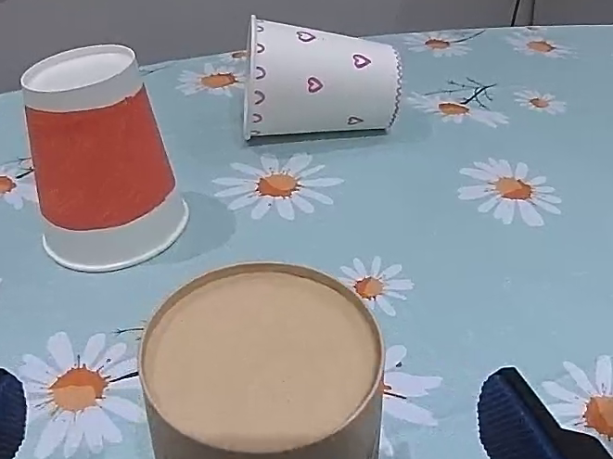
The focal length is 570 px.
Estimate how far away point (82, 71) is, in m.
0.237
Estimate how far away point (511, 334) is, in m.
0.217
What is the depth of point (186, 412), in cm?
10.5
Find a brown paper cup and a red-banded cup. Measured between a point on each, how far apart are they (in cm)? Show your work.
Brown paper cup: at (265, 435), depth ~ 10.0 cm
Red-banded cup: at (102, 159), depth ~ 24.2 cm
Difference across the image ~ 9.3 cm
Depth difference = 24.2 - 10.0 = 14.2 cm
Straight-line distance = sqrt(difference across the image**2 + depth difference**2) = sqrt(9.3**2 + 14.2**2) = 17.0 cm
